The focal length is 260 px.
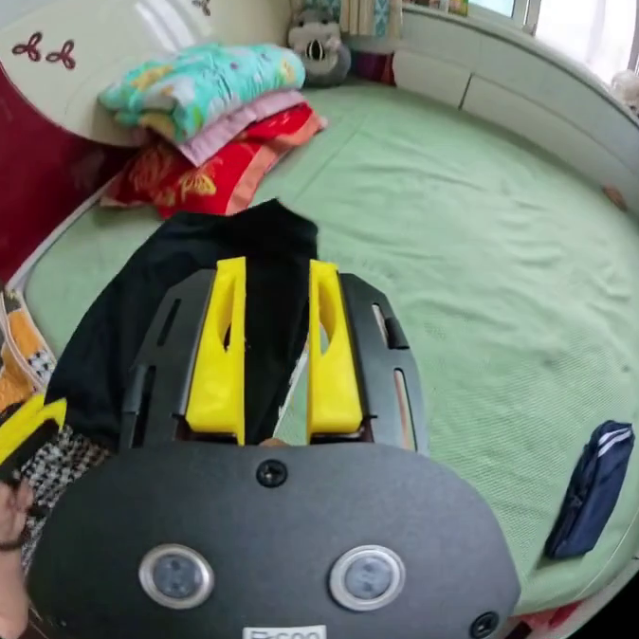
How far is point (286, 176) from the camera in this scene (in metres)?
0.675

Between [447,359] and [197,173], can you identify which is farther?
[197,173]

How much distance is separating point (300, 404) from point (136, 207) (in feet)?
2.221

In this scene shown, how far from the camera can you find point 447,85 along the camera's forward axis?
91.9 centimetres

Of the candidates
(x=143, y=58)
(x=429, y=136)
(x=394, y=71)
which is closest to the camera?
(x=143, y=58)

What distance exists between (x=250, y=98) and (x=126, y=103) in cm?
32.6

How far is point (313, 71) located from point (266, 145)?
0.723m

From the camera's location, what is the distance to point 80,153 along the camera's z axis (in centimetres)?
43.0

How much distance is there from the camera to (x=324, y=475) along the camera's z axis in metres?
0.053

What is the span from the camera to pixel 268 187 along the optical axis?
0.651m

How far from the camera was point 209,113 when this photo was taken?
443mm

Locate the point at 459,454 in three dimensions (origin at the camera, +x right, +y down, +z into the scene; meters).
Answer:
(0.247, 0.241, 0.410)

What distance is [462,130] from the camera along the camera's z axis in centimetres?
88.7

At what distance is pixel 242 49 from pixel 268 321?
29.48 inches

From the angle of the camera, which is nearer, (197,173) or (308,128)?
(197,173)

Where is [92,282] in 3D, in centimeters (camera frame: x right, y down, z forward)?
(-53.9, -6.8, 48.0)

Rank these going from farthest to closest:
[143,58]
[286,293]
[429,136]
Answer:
[429,136], [143,58], [286,293]

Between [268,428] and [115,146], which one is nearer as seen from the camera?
[268,428]

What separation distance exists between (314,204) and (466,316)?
444mm

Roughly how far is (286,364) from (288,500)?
1.024ft

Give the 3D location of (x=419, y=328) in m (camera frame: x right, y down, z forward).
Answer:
(0.191, 0.021, 0.494)

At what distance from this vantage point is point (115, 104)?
388 millimetres

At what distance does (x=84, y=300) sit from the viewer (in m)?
0.461
